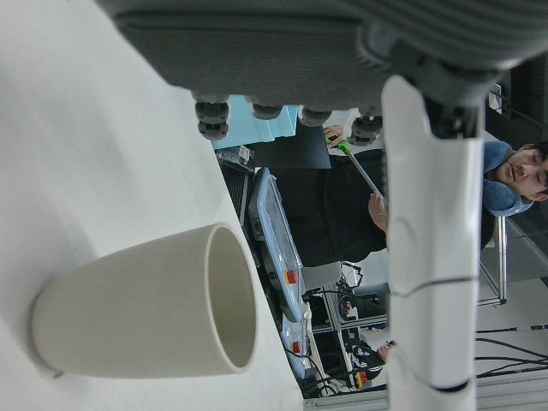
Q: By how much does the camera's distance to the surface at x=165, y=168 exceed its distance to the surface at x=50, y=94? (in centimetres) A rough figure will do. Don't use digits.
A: fifteen centimetres
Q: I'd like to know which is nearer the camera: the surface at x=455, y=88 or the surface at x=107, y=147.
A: the surface at x=455, y=88
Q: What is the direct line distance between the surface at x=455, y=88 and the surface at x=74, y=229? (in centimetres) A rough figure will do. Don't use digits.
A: twenty-five centimetres
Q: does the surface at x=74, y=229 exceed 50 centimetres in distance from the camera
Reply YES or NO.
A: NO
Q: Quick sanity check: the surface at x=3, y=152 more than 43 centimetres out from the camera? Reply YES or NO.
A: NO
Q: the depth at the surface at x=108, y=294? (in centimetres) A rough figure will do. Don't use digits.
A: nineteen centimetres
